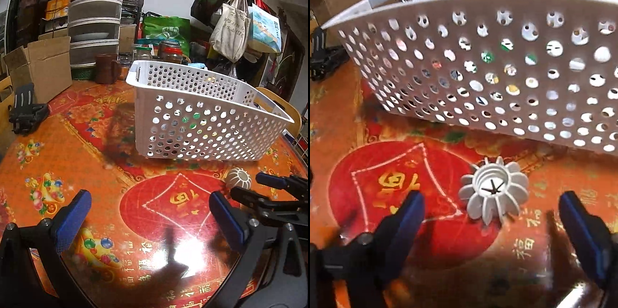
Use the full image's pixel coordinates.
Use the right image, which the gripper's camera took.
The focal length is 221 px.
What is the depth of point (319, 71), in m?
0.323
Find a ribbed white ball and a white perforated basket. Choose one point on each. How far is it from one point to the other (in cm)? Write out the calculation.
Ribbed white ball: pixel (493, 190), depth ≈ 12.2 cm
White perforated basket: pixel (530, 75), depth ≈ 11.3 cm
Gap across the image ≈ 6.6 cm
Depth gap = 12.2 - 11.3 = 0.9 cm
Total distance = sqrt(gap across the image^2 + depth gap^2) = sqrt(6.6^2 + 0.9^2) = 6.7 cm
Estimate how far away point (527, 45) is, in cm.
9.8
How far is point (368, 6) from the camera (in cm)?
17.4
